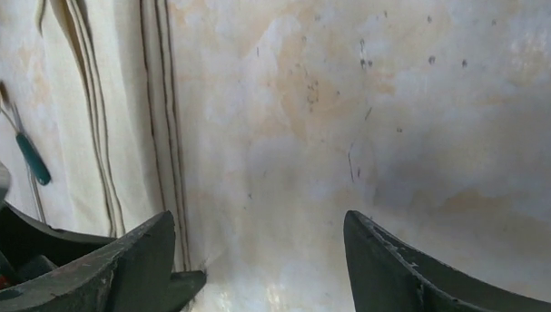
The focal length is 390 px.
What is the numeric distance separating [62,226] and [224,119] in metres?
0.361

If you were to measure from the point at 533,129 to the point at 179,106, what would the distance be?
0.587 feet

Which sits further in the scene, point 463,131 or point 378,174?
point 378,174

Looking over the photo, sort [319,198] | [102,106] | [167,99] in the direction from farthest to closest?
[102,106], [167,99], [319,198]

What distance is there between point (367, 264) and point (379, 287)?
0.49 inches

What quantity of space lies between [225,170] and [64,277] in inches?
5.25

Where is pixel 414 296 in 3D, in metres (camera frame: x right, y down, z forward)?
(0.028, 0.029, 0.080)

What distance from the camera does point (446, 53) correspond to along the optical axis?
0.401ft

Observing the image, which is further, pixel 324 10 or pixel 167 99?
pixel 167 99

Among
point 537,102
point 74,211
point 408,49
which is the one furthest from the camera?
point 74,211

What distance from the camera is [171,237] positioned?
0.452 ft

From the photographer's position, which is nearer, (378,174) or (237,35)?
(378,174)

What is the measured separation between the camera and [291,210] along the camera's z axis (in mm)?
184

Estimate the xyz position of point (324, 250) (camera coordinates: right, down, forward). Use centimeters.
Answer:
(2.2, 4.2, 17.5)

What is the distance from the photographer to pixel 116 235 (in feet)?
1.116

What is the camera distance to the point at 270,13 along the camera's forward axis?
0.168 meters

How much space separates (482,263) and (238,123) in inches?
4.82

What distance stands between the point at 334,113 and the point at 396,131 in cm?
2.7

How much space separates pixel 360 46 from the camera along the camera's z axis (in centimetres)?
14.2

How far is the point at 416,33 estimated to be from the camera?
0.418 ft

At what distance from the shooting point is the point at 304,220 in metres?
0.180

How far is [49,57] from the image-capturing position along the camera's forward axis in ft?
1.193

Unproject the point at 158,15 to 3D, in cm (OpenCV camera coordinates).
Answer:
(-6.8, -8.1, 22.7)
